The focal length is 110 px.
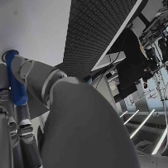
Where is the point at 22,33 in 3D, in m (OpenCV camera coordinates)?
(-0.062, -0.046, 0.104)

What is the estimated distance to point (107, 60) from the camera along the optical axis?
604mm

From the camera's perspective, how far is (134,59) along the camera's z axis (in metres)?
1.327

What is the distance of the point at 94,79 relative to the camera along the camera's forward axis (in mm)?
721

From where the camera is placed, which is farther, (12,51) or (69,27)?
(69,27)

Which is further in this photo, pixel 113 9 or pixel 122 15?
pixel 122 15

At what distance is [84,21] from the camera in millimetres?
170

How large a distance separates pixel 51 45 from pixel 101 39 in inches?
5.50

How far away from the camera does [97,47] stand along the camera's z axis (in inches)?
11.75

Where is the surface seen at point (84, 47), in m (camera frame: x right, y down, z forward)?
(0.002, -0.065, 0.252)

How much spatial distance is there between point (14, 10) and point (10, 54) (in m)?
0.043

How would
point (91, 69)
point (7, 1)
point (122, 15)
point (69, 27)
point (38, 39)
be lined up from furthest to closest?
point (91, 69), point (122, 15), point (69, 27), point (38, 39), point (7, 1)

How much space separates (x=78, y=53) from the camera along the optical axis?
0.263 meters

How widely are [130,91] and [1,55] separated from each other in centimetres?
258.0

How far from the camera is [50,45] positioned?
15.8cm

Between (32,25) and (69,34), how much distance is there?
76 mm

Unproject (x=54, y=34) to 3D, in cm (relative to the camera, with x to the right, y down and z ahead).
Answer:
(-3.7, -5.5, 14.5)

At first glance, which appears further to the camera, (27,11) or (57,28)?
(57,28)

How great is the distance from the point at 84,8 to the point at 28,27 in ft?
0.263

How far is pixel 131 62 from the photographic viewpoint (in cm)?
130.9

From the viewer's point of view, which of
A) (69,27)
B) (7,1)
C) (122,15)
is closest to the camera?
(7,1)

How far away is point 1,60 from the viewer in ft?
0.352

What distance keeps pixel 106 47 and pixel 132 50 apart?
1.156 meters
